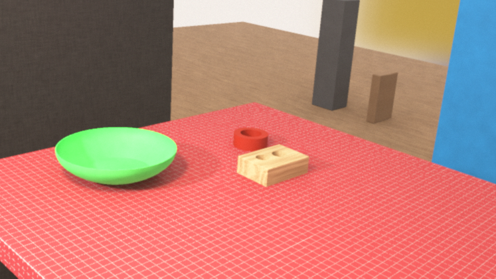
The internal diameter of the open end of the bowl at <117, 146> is 0.146 m.
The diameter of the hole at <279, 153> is 0.020 m.
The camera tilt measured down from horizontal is 20°.
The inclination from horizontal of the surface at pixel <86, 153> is 33°.
